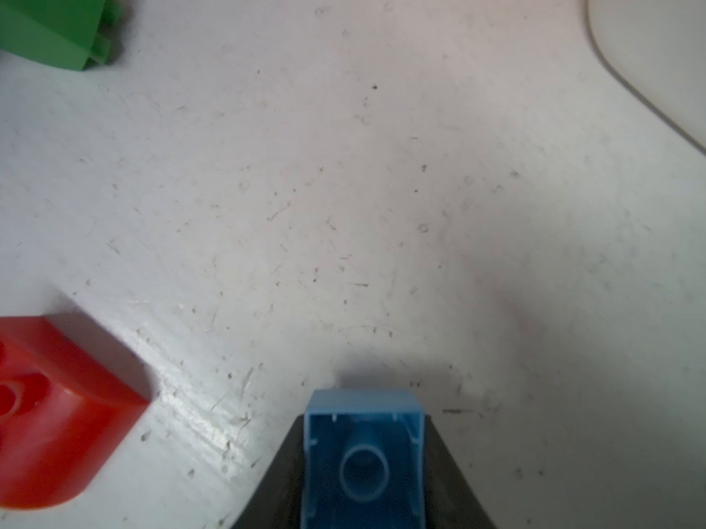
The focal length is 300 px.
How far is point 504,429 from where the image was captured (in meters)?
0.11

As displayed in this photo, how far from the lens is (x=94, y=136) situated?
0.11 metres

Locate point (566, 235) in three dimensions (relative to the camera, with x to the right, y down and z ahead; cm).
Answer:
(9.3, -1.2, 12.5)

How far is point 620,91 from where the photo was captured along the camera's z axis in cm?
13.8

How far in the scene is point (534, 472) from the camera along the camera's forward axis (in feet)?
0.36

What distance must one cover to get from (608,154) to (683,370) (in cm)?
9.3

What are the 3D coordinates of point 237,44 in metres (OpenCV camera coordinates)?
(-0.048, -0.086, 0.124)

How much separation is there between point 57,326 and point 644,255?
0.23 metres

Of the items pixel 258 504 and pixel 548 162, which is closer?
pixel 258 504

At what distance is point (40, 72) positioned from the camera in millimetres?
116

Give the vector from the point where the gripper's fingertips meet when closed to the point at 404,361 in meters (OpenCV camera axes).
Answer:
(0.017, -0.015, 0.018)

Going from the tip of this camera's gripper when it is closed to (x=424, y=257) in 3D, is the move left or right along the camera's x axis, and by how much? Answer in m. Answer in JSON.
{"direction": "right", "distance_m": 0.027}

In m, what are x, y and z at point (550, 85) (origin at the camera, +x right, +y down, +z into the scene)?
(0.093, -0.079, 0.135)

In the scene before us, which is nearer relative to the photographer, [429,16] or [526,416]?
[526,416]

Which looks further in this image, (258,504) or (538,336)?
(538,336)

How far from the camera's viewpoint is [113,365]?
10.4 cm

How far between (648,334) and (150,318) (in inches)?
7.81

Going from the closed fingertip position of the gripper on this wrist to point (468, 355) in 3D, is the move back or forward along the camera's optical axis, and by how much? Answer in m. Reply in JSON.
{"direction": "forward", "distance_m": 0.020}

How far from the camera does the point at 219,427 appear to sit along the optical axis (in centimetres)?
10.4

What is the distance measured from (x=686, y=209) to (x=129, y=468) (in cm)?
24.7

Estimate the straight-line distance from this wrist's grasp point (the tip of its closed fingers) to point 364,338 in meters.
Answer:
0.03

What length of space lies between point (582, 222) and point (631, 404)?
0.07 meters

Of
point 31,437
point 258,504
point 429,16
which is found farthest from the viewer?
point 429,16

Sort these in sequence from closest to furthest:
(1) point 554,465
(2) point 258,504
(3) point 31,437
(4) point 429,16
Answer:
(2) point 258,504
(3) point 31,437
(1) point 554,465
(4) point 429,16

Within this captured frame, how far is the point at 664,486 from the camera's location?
0.11 meters

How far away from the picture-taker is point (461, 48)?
0.439 ft
